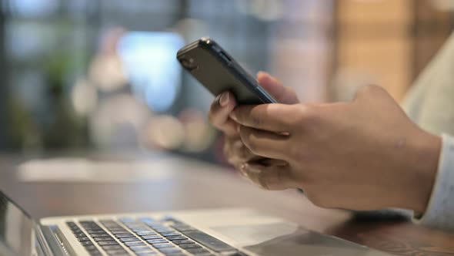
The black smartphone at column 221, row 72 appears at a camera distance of 58.8 centimeters.
